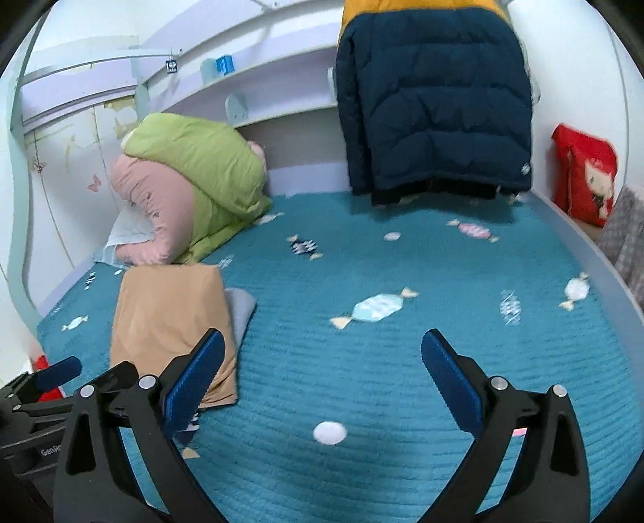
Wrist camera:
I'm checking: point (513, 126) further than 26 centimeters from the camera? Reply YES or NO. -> YES
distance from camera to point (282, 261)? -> 64.8 centimeters
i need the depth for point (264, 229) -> 84.5 centimeters
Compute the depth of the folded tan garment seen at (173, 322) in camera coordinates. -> 34.6 centimeters
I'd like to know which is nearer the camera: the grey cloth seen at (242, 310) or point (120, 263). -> The grey cloth seen at (242, 310)
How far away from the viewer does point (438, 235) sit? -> 61.9 centimeters
